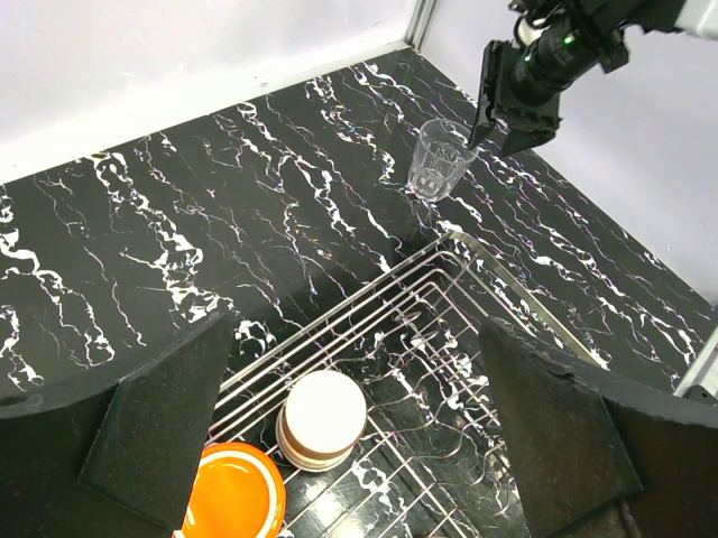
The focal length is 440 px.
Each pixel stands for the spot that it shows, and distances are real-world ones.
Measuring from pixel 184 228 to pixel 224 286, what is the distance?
0.096m

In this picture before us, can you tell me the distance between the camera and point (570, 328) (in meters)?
0.577

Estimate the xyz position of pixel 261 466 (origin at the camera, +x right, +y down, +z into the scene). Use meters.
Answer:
(-0.072, 0.141, 0.316)

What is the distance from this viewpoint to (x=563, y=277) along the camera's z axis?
2.034 feet

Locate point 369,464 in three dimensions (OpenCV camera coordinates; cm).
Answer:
(0.9, 19.3, 43.9)

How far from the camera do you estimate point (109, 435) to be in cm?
7.7

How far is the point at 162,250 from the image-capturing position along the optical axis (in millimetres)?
512

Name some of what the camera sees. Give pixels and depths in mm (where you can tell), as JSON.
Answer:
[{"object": "orange cup", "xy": [230, 493], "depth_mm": 303}, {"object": "cream cup", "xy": [322, 417], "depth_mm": 342}, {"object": "loose glass", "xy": [438, 159]}]

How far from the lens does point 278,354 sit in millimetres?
477

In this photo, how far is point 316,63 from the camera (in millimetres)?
749

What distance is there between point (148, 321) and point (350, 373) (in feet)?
0.739

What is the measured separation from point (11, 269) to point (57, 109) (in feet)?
0.672

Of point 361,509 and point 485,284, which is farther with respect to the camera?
point 485,284

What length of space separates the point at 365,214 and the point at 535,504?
51.8cm

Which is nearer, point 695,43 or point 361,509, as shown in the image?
point 361,509

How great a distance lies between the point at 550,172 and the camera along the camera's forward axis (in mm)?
734

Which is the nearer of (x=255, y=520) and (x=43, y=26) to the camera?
(x=255, y=520)

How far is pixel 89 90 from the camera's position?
0.533 metres
